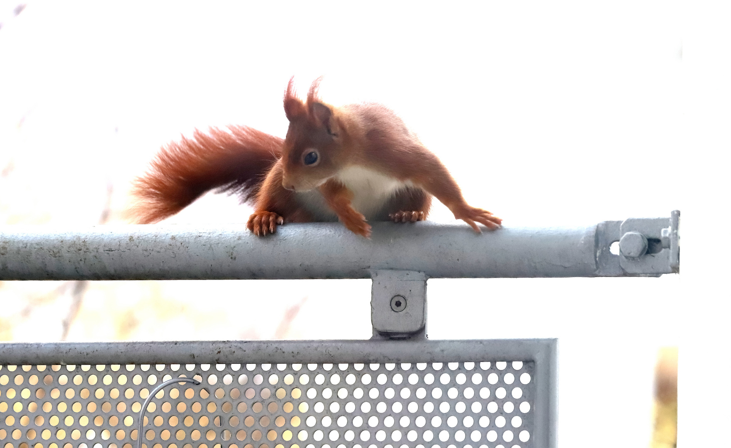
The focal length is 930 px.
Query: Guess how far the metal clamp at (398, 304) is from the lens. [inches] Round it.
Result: 27 in.
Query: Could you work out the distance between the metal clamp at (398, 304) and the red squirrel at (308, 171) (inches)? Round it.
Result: 9 in.
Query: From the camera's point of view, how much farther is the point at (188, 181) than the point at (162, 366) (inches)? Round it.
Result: 8 in.
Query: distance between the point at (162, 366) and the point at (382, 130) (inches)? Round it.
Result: 13 in.
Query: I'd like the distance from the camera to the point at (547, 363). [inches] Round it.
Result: 27 in.
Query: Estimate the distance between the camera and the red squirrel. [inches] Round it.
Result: 34 in.
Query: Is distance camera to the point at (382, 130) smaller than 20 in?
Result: No.
